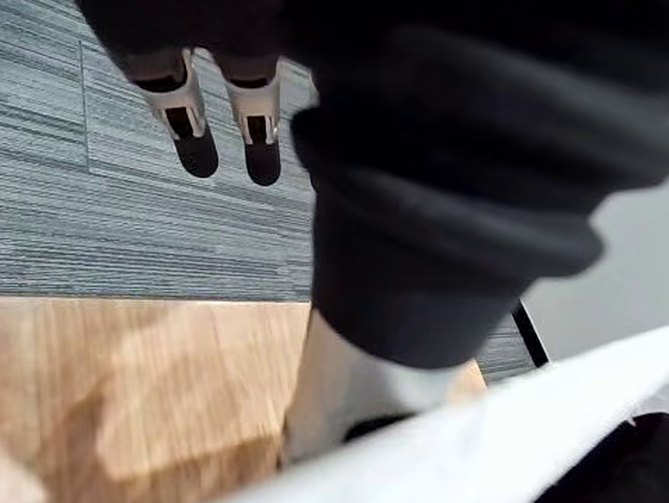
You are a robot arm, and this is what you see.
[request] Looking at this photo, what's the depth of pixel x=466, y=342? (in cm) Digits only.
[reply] 6.9
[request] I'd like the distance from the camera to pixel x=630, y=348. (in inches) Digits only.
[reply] 5.7
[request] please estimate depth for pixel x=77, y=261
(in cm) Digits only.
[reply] 58.3
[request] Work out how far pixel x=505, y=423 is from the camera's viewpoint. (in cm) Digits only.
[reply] 8.2
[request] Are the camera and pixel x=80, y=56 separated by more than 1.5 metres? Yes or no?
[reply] No.
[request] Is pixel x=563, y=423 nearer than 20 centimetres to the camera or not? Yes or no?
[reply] Yes.
